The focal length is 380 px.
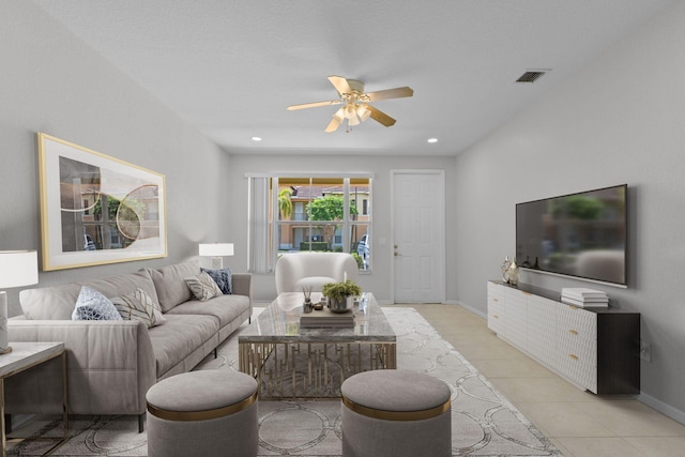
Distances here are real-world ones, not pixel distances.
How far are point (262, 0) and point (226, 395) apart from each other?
2.21 meters

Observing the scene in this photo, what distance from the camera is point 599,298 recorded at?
2.81 m

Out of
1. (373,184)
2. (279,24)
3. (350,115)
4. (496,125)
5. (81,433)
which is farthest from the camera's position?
(373,184)

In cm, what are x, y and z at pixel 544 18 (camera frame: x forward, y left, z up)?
(248, -131, 136)

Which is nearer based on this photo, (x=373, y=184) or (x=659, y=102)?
(x=659, y=102)

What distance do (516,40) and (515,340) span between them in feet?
8.85

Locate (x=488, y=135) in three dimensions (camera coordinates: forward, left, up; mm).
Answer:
(5238, -1997, 1273)

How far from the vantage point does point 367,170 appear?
6562 mm

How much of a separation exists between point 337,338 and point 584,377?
180 centimetres

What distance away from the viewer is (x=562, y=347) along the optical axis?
2.98 meters

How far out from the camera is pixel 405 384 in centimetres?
183

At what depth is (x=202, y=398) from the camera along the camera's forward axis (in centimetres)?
172

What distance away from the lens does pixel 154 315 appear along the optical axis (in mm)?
2900

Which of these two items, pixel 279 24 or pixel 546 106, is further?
pixel 546 106

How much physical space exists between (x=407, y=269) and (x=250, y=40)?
4715mm

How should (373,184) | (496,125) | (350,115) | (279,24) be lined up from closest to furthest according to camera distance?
(279,24) < (350,115) < (496,125) < (373,184)

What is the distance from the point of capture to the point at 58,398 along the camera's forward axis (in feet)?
6.81

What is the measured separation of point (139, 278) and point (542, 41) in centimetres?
364

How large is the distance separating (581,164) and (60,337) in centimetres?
390

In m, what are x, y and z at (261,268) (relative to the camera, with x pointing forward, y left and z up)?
(6.53, 1.38, -0.67)

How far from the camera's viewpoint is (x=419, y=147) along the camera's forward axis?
597 centimetres

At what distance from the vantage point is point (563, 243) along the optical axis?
11.1 feet

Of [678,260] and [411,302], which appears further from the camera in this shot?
[411,302]
